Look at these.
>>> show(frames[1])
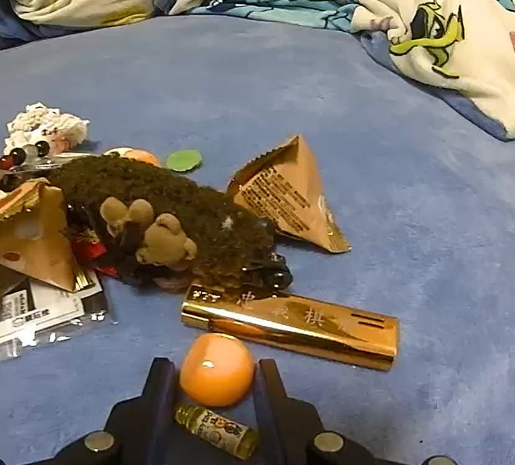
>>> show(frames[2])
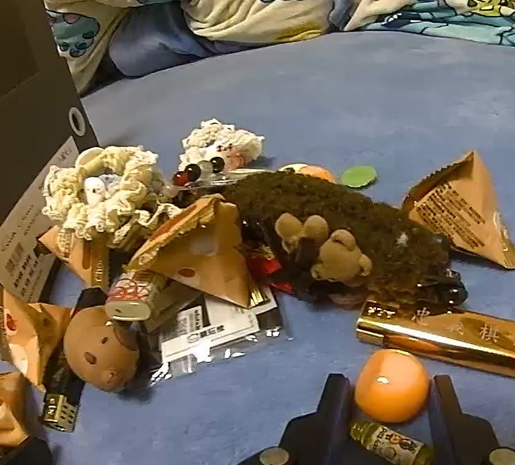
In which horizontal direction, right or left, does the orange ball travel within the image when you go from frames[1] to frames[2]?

Right

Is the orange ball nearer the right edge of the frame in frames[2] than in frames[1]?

Yes

